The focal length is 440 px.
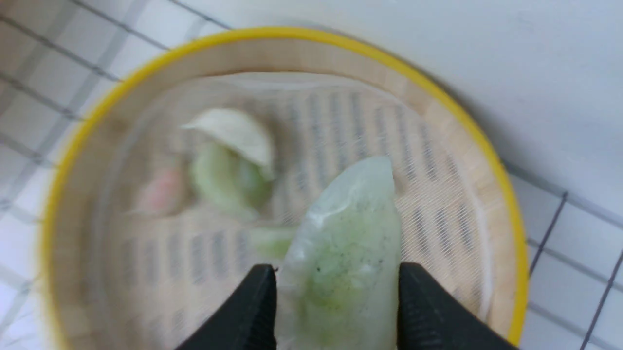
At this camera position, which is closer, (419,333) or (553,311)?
(419,333)

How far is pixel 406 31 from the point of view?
0.227 metres

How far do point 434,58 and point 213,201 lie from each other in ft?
0.518

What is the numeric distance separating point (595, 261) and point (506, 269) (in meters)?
0.099

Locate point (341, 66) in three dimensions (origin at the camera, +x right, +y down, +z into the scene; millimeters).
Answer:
(19, -72, 280)

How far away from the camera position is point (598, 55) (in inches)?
6.98

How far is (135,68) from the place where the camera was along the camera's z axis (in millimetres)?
344

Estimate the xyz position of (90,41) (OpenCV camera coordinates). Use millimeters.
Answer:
(-174, -108, 348)

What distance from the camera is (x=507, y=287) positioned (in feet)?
0.852

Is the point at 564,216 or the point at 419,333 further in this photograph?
the point at 564,216

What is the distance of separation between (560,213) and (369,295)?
10.56 inches

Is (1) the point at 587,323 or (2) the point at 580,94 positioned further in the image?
(1) the point at 587,323

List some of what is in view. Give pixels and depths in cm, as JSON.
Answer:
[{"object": "basket", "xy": [292, 34], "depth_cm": 26.8}, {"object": "pale green dumpling", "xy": [348, 253], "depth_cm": 11.0}]

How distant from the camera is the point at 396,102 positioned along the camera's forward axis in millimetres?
283

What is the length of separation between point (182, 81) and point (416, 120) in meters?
0.155

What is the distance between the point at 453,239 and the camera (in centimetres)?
27.0

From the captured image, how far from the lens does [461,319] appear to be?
0.083 m

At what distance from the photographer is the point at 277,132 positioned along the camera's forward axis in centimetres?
29.0
